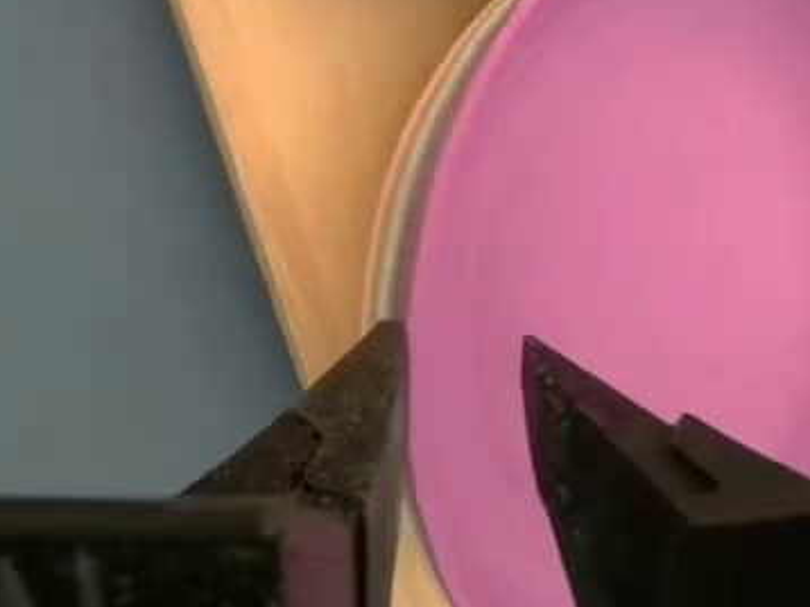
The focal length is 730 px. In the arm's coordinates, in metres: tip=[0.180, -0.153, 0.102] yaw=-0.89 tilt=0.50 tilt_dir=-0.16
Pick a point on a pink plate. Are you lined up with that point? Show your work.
Pink plate: at (700, 216)
Where the gripper would land: (313, 287)
Gap right in the image ≈ 0.116 m
Gap up in the image ≈ 0.017 m
Image right, in the arm's axes = (cos(yaw), sin(yaw)) = (cos(-0.89), sin(-0.89)) = (0.629, -0.777)
Image up, in the arm's axes = (-sin(yaw), cos(yaw)) = (0.777, 0.629)
Move = gap right · image right + gap up · image up = 0.116 · (0.629, -0.777) + 0.017 · (0.777, 0.629) = (0.086, -0.079) m
Target = tip + move = (0.180, -0.153) + (0.086, -0.079) = (0.266, -0.232) m
Distance to move = √(0.086² + (-0.079)²) = 0.117 m
Lined up (within 0.02 m)? 0.117 ≥ 0.02, so no
